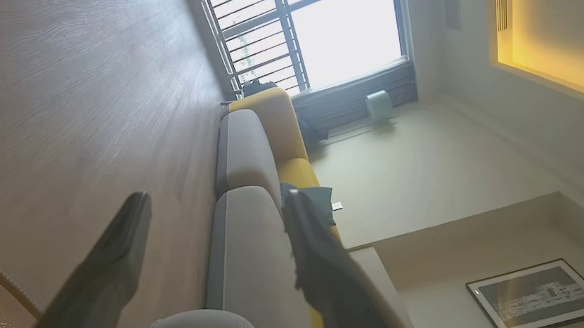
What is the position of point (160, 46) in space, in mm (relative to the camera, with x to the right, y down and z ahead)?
(-709, -645, 1771)

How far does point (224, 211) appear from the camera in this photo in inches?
67.01

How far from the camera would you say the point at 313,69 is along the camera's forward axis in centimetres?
366.1

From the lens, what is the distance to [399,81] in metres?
3.64

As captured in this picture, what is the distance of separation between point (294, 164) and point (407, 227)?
3.066ft

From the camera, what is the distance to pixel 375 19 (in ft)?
11.55

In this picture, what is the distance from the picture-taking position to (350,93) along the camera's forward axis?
143.72 inches

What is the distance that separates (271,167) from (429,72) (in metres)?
2.14

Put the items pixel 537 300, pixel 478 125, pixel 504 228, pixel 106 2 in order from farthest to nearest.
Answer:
pixel 478 125, pixel 504 228, pixel 537 300, pixel 106 2

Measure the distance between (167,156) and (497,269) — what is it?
2130 millimetres

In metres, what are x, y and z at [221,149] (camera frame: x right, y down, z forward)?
(-0.465, -0.093, 2.241)

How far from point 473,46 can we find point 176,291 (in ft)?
9.99

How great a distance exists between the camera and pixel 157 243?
1083 mm

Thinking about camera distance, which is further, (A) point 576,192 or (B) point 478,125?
(B) point 478,125

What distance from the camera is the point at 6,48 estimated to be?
637 mm

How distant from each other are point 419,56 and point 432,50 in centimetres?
12.6

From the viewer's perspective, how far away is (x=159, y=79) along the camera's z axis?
63.19 inches

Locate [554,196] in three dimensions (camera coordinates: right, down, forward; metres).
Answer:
(1.634, 0.203, 2.443)

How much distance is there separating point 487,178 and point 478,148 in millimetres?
360

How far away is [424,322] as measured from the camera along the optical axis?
2.16 metres

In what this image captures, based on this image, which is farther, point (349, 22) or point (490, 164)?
point (349, 22)

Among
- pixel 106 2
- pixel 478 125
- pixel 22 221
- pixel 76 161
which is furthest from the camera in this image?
pixel 478 125

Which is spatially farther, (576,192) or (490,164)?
(490,164)
